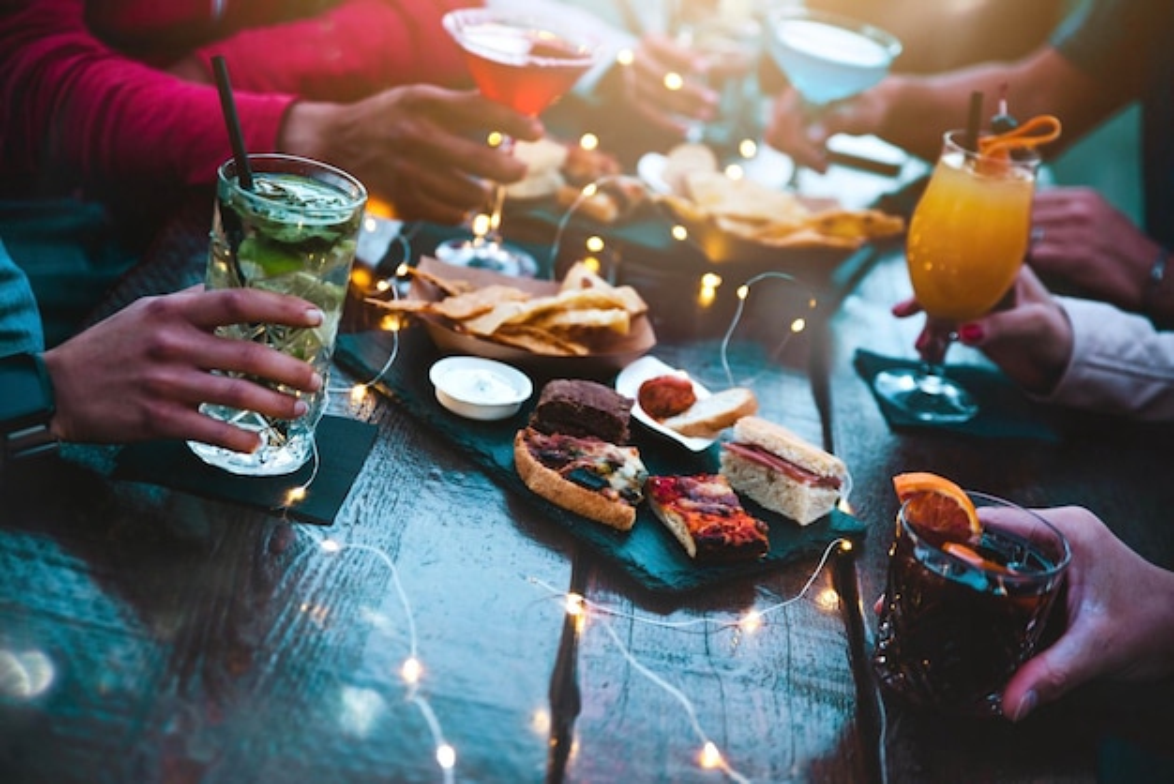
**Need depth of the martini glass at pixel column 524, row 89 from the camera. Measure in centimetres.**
Roughly 110.7 centimetres from the viewpoint.

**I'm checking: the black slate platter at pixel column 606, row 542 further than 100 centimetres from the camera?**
no

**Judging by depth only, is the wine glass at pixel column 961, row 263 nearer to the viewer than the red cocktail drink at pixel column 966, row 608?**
no

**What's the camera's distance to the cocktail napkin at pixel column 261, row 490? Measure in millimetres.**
It's roughly 805 millimetres from the lens.

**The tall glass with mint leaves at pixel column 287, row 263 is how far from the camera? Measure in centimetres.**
The tall glass with mint leaves at pixel column 287, row 263 sits about 80.0 centimetres away.

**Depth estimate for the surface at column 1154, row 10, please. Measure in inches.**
Depth: 58.5 inches.

